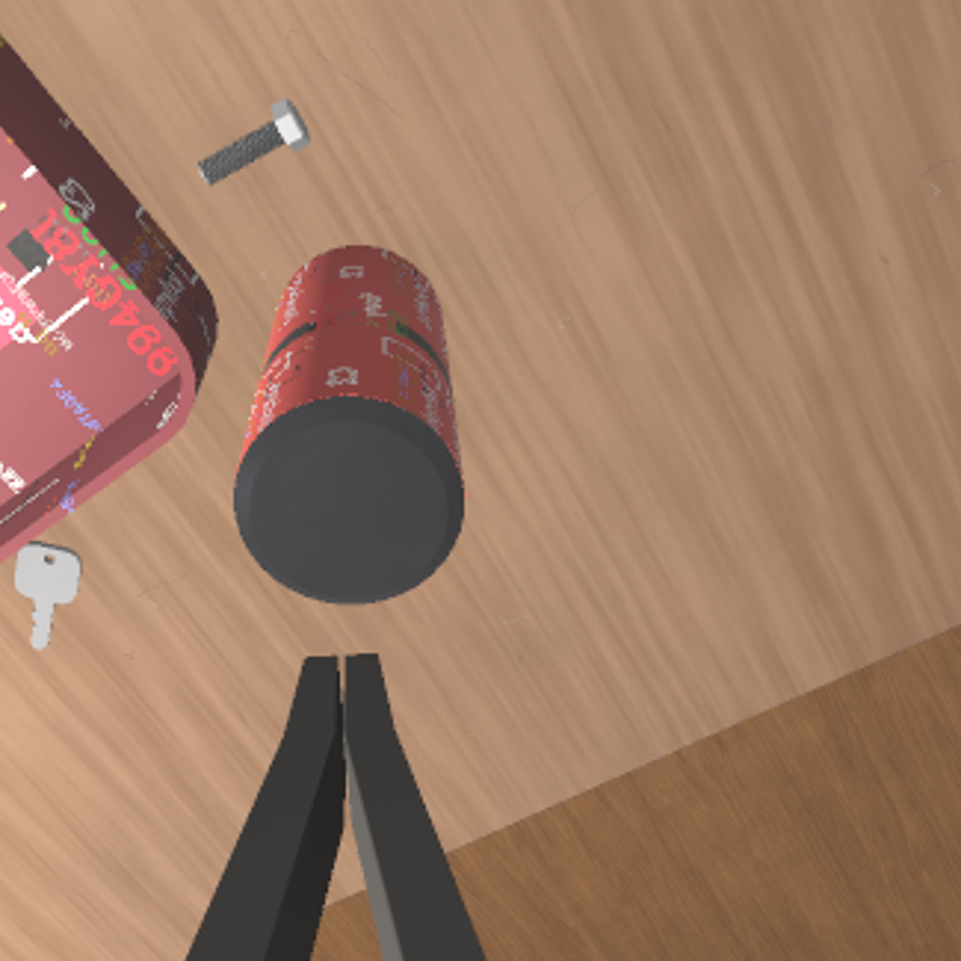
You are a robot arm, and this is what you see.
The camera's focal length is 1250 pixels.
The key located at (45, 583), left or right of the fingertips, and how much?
Left: 111 mm

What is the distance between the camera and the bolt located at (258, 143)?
362 mm

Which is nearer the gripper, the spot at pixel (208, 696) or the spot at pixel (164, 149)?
The spot at pixel (164, 149)

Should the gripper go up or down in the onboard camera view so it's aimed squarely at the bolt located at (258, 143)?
Up

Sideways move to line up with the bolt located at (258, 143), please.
Left: 27 mm

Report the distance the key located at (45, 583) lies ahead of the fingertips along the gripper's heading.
235 mm

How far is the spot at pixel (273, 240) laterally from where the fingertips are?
Left: 25 mm

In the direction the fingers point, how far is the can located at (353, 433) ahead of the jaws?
102 mm

